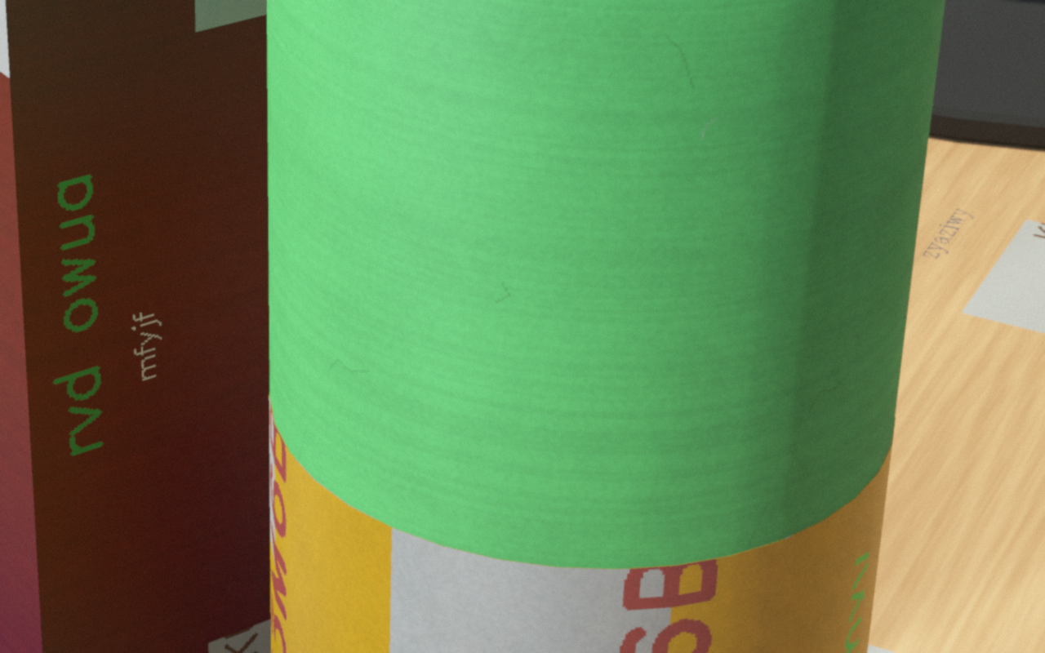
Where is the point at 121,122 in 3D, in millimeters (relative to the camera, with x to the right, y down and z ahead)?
(-61, -31, 426)

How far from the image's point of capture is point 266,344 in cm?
46.3

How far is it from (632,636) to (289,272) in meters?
0.065

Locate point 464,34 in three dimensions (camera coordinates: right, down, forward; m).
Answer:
(-0.007, -0.034, 0.328)

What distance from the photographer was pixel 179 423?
45.9cm

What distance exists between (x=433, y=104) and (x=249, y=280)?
0.126 meters

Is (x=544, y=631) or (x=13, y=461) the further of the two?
(x=13, y=461)

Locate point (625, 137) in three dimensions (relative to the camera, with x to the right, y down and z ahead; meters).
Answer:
(0.012, -0.022, 0.331)

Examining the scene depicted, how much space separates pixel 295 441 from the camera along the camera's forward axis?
38.0 cm

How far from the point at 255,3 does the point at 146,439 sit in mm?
74

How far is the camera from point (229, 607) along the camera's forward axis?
0.483 m

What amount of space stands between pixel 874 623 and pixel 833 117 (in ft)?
0.981

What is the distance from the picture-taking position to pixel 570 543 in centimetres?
35.9

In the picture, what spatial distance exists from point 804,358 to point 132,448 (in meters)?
0.141

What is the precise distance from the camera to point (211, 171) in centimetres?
44.1

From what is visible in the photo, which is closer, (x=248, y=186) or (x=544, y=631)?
(x=544, y=631)

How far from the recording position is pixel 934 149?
0.832m

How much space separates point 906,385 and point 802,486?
351 millimetres

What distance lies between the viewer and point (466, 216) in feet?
1.114

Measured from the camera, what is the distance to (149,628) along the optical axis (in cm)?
47.4

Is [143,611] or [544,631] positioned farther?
[143,611]
